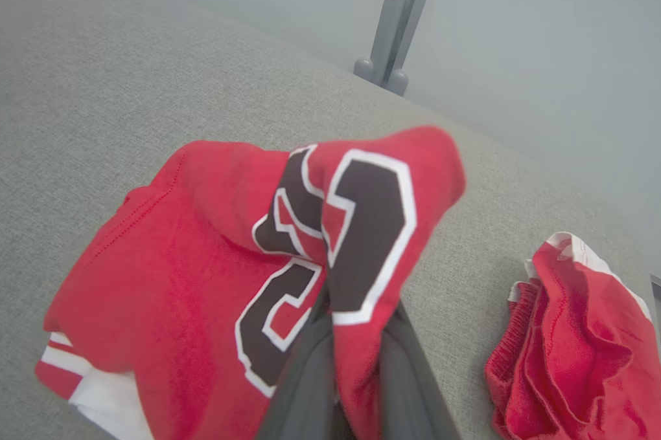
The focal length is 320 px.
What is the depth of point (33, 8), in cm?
31.8
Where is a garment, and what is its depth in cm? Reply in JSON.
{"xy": [253, 222], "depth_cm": 12.3}
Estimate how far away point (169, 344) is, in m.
0.137
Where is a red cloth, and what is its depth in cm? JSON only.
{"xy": [573, 368], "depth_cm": 19.1}
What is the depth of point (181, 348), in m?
0.137
